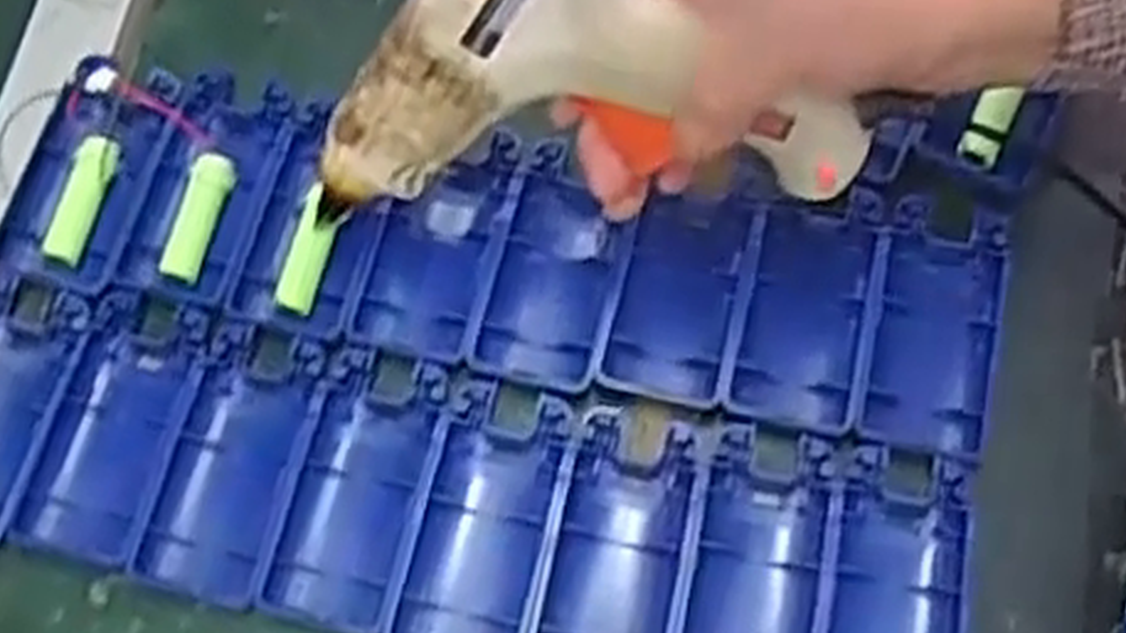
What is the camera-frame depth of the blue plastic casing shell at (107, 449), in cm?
48.4
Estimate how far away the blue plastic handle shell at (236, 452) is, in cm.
47.8
